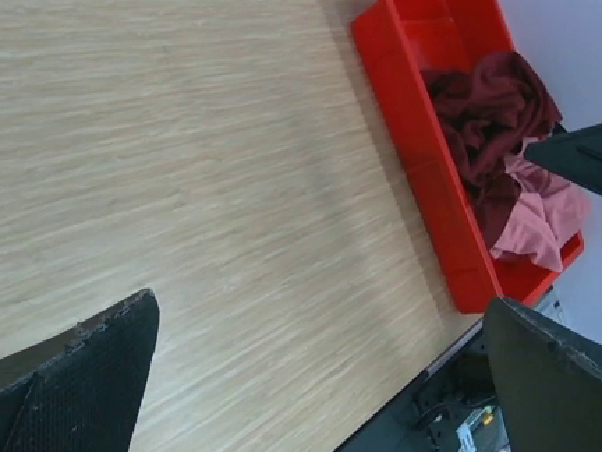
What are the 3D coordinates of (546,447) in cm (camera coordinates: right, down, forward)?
(4.8, 4.4, 10.4)

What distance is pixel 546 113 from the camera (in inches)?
29.38

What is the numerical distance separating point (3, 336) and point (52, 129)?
6.23 inches

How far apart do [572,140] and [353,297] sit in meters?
0.290

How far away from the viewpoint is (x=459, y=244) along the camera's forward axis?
0.661 meters

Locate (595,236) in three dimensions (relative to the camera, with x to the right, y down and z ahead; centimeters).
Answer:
(46.3, 1.6, 82.7)

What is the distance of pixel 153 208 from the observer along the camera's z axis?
469 millimetres

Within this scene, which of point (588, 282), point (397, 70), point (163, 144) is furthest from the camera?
point (588, 282)

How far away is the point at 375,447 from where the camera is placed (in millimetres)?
561

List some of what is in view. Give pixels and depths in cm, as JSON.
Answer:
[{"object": "dark maroon t-shirt", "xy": [489, 116], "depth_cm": 70.5}, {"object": "red bin", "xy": [417, 166], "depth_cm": 67.6}]

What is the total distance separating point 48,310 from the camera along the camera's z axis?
15.73 inches

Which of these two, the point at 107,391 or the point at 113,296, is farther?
the point at 113,296

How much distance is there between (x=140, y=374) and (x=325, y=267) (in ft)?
1.465

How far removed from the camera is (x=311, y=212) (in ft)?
1.912

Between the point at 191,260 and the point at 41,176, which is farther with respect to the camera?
the point at 191,260

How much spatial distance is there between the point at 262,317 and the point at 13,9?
1.058 ft

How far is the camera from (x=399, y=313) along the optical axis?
25.00 inches

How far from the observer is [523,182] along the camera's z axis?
0.752 meters
